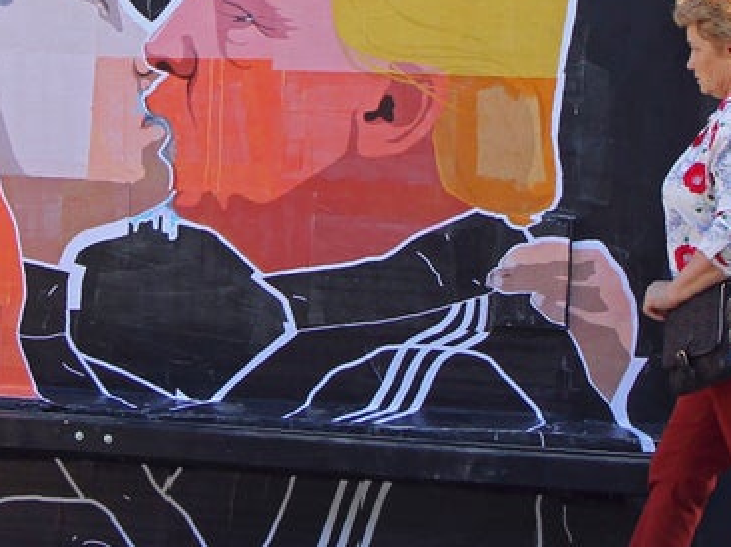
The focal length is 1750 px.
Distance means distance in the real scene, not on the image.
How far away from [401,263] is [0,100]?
1641 mm

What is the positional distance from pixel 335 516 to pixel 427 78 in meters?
1.61

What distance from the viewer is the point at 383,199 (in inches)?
246

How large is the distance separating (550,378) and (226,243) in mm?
1277

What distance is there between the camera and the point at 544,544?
244 inches

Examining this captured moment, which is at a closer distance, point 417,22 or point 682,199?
point 682,199

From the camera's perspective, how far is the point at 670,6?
6040 mm

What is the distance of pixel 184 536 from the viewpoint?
649 centimetres

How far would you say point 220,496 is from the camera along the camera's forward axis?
254 inches

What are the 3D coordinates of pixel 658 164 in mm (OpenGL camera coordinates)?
(1015, 380, -6062)

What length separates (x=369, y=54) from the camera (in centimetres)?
623

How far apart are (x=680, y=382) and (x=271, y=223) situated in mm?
2325

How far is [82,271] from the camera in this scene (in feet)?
21.4

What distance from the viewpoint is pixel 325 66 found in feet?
20.6

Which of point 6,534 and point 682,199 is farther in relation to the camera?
point 6,534

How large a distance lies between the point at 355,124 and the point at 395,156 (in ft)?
0.61

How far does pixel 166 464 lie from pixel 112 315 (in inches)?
24.5

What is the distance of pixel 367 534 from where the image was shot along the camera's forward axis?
20.7ft

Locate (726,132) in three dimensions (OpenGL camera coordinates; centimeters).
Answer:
(88, 35, -427)

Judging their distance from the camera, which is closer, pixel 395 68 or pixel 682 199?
pixel 682 199

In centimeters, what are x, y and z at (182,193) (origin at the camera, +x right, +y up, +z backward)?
(-67, 29, -641)
